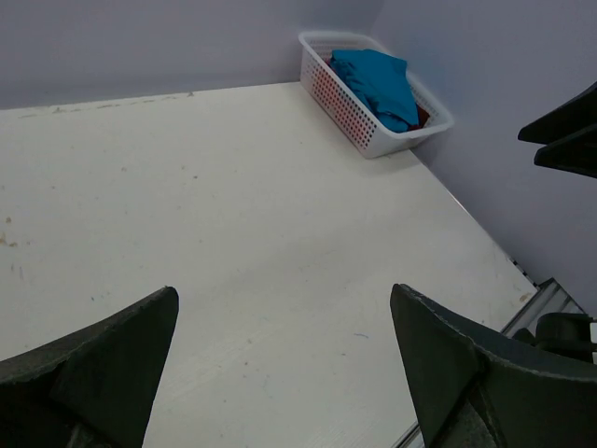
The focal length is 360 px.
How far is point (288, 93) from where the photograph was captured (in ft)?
2.757

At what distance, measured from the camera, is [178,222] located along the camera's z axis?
0.544 m

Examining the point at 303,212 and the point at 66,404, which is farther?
the point at 303,212

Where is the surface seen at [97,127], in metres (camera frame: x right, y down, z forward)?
(-0.339, -0.163, 0.591)

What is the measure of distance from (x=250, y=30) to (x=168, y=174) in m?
0.362

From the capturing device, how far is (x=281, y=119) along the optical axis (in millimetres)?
776

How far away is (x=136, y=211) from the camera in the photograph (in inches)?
20.83

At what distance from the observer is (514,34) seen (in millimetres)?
717

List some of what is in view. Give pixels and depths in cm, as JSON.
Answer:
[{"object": "white basket", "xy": [345, 107], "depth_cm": 76.9}]

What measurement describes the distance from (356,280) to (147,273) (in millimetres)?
319

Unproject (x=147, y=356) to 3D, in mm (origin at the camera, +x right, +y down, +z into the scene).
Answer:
(-51, 42, 116)

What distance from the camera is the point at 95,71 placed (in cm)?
61.2

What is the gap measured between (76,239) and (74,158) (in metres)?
0.146

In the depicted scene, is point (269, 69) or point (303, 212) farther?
point (269, 69)

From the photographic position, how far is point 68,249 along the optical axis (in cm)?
46.3

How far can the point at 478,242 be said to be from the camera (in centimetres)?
77.9

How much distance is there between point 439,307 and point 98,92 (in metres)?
0.716

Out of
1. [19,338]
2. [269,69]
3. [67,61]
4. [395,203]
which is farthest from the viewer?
[269,69]
